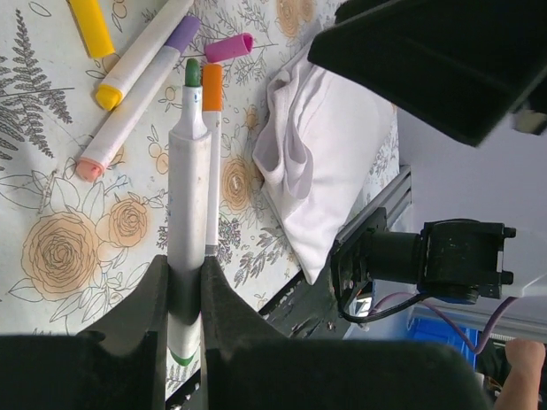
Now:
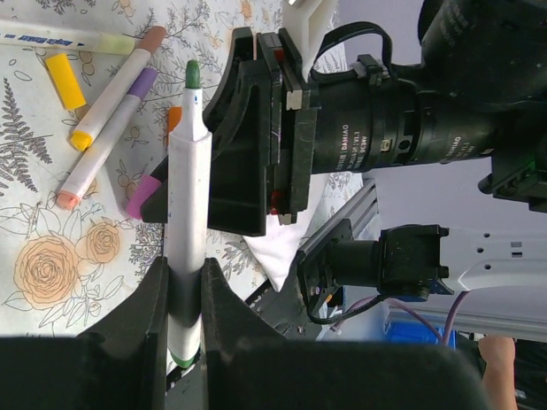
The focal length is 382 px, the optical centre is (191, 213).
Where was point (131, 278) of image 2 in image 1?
hidden
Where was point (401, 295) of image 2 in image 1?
[446, 296]
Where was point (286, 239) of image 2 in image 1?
[326, 227]
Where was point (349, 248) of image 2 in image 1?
[386, 240]
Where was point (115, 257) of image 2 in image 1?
[141, 240]
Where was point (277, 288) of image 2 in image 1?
[311, 280]
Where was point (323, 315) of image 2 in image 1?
[352, 311]
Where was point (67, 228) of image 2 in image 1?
[88, 203]
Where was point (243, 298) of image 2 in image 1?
[275, 291]
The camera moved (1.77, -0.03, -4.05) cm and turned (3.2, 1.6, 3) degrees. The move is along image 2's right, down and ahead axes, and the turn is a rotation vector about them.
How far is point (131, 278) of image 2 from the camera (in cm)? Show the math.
In image 1: hidden, so can't triangulate
Depth ≈ 26.2 cm
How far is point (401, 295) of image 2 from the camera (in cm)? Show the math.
In image 1: (446, 296)
Lens distortion: small
With the camera's turn undone = (446, 296) rotated by (-3.2, -1.6, -3) degrees = (438, 304)
Parallax in x = 438 - 401 = 37 px
Pixels from centre = 438 - 191 = 247 px
Depth = (focal length * move right - pixels from centre * move ahead) / parallax = (382 * 1.77 - 247 * (-4.05)) / 37 = (676.14 - (-1000.35)) / 37 = 1676.49 / 37 = 45.3 cm
